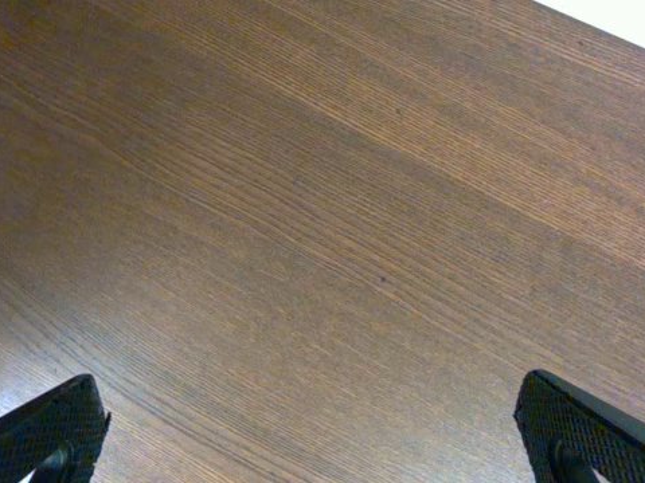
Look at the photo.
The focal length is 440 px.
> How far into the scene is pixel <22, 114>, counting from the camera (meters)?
0.363 m
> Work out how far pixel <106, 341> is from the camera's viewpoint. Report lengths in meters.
0.346 m
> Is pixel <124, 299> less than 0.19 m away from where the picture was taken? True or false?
false
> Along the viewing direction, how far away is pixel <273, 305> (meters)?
0.337 m
